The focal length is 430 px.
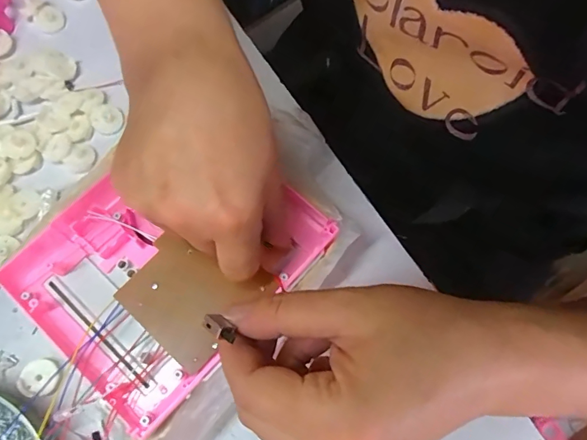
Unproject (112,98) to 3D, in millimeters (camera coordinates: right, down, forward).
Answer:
(-144, -96, 344)

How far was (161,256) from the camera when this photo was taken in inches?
10.27

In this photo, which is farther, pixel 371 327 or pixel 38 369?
pixel 38 369

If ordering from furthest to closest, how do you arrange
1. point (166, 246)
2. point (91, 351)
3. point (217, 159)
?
1. point (166, 246)
2. point (91, 351)
3. point (217, 159)

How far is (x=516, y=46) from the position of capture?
18.5 centimetres

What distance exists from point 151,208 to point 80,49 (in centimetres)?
24.1

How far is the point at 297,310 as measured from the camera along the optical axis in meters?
0.18

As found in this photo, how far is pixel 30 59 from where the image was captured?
35.0cm

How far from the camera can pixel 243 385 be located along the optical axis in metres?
0.17

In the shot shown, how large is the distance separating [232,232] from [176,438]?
13.1 cm

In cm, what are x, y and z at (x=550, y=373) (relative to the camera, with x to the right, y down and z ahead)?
(10.4, 6.2, 17.6)

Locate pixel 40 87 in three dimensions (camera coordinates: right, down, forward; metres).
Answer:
(-0.199, -0.104, 0.340)

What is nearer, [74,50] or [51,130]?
[51,130]

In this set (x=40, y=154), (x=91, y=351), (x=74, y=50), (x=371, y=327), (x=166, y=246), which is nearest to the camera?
(x=371, y=327)

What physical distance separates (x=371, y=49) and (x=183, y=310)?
190mm

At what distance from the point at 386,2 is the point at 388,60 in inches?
1.57

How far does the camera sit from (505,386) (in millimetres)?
173

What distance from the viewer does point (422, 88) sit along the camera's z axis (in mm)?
249

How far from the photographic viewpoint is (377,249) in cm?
30.8

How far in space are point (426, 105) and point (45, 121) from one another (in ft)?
0.89

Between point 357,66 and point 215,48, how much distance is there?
202 mm

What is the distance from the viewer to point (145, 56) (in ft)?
0.66
